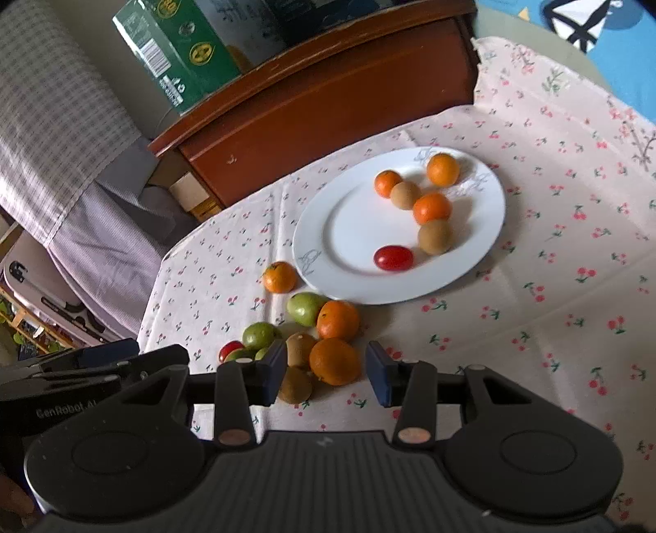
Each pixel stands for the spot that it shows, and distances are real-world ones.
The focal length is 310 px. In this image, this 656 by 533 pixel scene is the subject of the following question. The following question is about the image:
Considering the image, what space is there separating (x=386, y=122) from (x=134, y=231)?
1.710ft

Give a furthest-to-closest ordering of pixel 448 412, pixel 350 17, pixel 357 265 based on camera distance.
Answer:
pixel 350 17
pixel 357 265
pixel 448 412

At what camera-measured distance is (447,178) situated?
253 mm

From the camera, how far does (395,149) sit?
0.359 m

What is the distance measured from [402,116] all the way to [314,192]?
0.551 feet

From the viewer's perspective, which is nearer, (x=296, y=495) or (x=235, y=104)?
(x=296, y=495)

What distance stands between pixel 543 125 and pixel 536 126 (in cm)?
1.2

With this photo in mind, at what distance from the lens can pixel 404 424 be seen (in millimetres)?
62

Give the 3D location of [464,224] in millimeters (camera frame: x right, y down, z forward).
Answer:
(115, -42, 229)

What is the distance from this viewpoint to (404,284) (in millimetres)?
219

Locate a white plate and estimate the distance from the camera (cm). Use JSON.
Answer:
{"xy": [352, 229], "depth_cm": 29.4}

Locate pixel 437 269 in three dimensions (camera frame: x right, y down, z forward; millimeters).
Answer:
(83, -4, 213)

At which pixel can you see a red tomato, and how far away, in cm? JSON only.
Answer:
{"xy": [393, 258], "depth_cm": 22.7}

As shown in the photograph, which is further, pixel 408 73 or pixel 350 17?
pixel 350 17

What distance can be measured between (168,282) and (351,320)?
33.1 cm

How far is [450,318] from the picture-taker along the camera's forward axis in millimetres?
194

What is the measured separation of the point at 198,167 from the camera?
415mm

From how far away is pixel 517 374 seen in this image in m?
0.147

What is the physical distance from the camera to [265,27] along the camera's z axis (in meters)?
0.412
